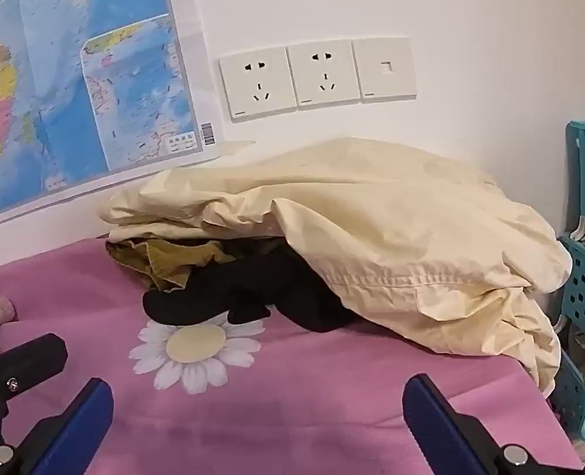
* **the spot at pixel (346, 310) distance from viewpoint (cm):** 28.4
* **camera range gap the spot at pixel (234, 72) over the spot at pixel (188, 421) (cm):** 17.7
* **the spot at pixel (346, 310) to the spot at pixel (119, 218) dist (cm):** 23.5
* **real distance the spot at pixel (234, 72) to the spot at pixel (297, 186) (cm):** 21.8
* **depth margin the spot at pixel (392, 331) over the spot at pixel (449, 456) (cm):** 19.1
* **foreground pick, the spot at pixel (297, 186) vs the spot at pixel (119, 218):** spot at pixel (297, 186)
